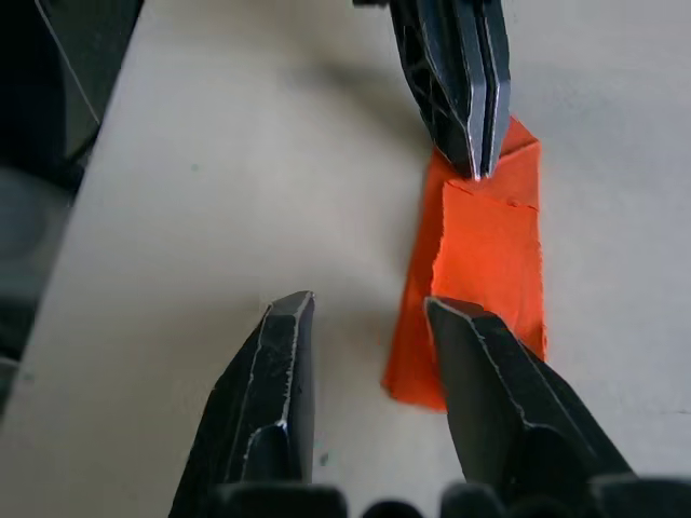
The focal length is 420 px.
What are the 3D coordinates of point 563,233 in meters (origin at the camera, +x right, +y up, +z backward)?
(0.076, 0.008, -0.147)

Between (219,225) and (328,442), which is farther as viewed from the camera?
(219,225)

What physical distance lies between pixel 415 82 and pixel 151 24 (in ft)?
0.349

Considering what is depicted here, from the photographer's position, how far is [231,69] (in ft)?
0.519

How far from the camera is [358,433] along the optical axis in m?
0.105

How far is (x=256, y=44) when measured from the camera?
0.163m

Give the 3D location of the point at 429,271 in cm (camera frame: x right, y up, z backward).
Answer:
(2.5, -0.5, -12.8)

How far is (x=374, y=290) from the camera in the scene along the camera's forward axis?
127 mm

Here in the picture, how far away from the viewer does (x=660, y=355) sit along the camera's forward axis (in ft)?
0.423

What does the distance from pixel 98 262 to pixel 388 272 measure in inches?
3.28

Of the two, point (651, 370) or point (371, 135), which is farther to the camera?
point (371, 135)

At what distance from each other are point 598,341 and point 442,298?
6.0 centimetres

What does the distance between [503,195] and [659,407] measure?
0.078 m

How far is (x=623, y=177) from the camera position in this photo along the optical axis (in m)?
0.164

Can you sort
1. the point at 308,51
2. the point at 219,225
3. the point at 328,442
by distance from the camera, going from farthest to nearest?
the point at 308,51
the point at 219,225
the point at 328,442

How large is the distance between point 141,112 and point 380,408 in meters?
0.123

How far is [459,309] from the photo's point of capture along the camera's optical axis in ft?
0.285

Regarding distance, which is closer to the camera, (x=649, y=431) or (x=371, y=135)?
(x=649, y=431)

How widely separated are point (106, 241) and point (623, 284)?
0.164 m

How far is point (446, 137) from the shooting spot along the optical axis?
13.8 centimetres

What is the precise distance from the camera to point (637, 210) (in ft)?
0.515

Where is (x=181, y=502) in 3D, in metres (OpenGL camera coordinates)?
(-0.021, -0.032, -0.055)

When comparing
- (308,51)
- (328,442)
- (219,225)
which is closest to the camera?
(328,442)
